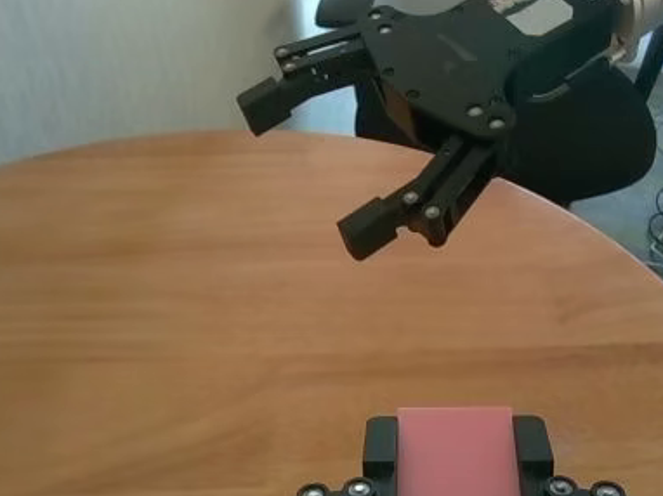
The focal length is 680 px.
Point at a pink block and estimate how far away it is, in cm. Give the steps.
Pixel: (459, 467)
Opposite edges: (398, 486), (518, 486)
Span in the image = 518 − 398 = 120 px
Physical span ≈ 2.7 cm
Distance = focal length × physical span / span in the image = 680 × 2.7 / 120 = 15.3 cm
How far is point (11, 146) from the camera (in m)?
0.601
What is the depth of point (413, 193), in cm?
23.9
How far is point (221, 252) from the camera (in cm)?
41.3
